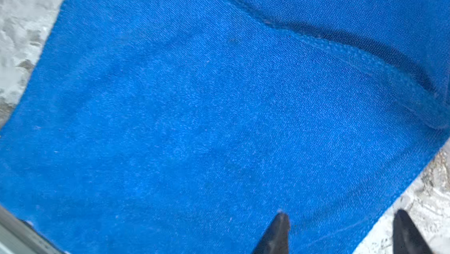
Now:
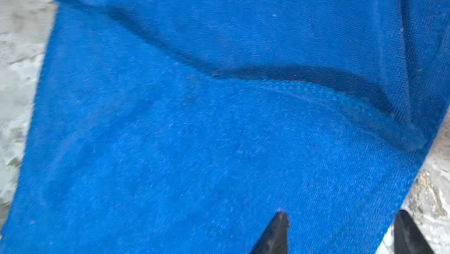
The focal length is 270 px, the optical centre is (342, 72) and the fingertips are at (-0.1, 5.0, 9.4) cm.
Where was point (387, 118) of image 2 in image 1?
[429, 95]
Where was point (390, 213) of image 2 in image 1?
[406, 181]
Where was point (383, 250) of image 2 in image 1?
[392, 212]
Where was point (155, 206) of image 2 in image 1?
[177, 136]
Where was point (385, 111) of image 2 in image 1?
[428, 89]
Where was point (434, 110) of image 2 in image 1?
out of view
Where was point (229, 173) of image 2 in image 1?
[258, 118]
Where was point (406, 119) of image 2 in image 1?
[443, 100]
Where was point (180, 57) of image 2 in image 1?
out of view
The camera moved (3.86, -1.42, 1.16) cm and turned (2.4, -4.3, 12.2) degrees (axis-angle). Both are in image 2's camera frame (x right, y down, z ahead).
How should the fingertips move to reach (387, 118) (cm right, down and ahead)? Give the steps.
Match in image 1: (429, 95)
Lens distortion: small
Corrected for the turn = (429, 95) rotated by (-2.4, 4.3, -12.2) degrees = (456, 85)
Parallax in x = 456 - 387 = 69 px
Pixels from centre = 456 - 342 = 114 px
Depth = (focal length × move right - pixels from centre × move ahead) / parallax = (270 × 3.86 - 114 × 1.16) / 69 = (1042.2 - 132.24) / 69 = 909.96 / 69 = 13.2 cm
Right of the camera = (x - centre x) × depth / focal length = (387 - 342) × 13.2 / 270 = 2.2 cm
Down from the camera = (y - centre y) × depth / focal length = (118 - 72) × 13.2 / 270 = 2.2 cm
Offset = (right, down, depth) - fingertips = (2.2, 2.2, 13.2) - (-0.1, 5.0, 9.4) = (2.3, -2.8, 3.8) cm
Would closing now pinch that exact spot? no
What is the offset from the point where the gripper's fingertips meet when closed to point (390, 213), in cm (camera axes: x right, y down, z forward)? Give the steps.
Match in image 1: (406, 181)
Lens distortion: small
Corrected for the turn = (406, 181) rotated by (-2.4, 4.3, -12.2) degrees = (453, 178)
Parallax in x = 453 - 390 = 63 px
Pixels from centre = 453 - 342 = 111 px
Depth = (focal length × move right - pixels from centre × move ahead) / parallax = (270 × 3.86 - 111 × 1.16) / 63 = (1042.2 - 128.76) / 63 = 913.44 / 63 = 14.5 cm
Right of the camera ≈ 2.6 cm
Down from the camera ≈ 7.1 cm
Offset = (right, down, depth) - fingertips = (2.6, 7.1, 14.5) - (-0.1, 5.0, 9.4) = (2.7, 2.1, 5.1) cm
Would closing now pinch that exact spot? no
